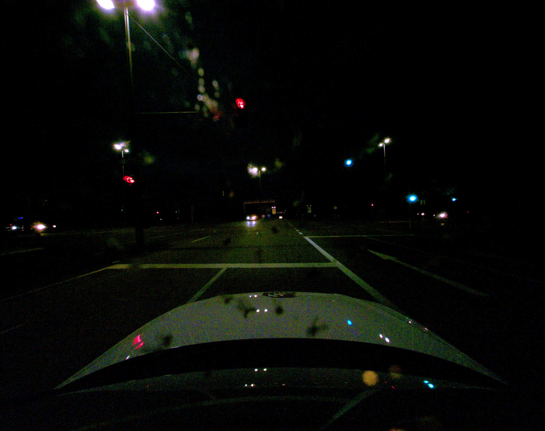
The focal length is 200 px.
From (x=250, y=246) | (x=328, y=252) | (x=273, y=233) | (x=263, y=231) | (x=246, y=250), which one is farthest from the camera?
(x=263, y=231)

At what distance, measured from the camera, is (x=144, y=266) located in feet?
20.8

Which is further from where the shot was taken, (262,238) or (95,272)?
(262,238)

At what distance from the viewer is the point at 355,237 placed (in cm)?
1279

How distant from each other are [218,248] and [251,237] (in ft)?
15.3

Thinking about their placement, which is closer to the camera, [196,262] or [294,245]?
[196,262]

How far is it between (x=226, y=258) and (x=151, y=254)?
11.5 ft

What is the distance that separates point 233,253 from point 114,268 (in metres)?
3.77

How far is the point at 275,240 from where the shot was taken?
12.1 metres

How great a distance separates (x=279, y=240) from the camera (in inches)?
475

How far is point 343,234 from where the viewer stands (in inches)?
565

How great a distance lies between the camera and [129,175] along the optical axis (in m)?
9.30

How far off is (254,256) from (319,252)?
2.59 metres

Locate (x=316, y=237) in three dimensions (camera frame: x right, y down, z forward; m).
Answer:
(2.55, 1.46, 12.83)

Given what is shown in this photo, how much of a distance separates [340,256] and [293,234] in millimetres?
8376

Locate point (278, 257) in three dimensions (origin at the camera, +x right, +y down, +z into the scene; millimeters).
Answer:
(76, 1504, 7287)

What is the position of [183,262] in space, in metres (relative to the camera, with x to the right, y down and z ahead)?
(-3.08, 1.58, 6.79)

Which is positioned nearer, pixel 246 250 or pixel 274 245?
pixel 246 250

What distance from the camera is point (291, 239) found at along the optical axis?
41.2 feet

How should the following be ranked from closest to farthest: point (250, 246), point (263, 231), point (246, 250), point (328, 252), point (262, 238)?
point (328, 252) → point (246, 250) → point (250, 246) → point (262, 238) → point (263, 231)

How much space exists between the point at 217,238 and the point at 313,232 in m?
7.46

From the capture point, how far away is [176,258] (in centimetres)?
746

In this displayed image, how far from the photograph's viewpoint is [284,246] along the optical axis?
32.0 ft
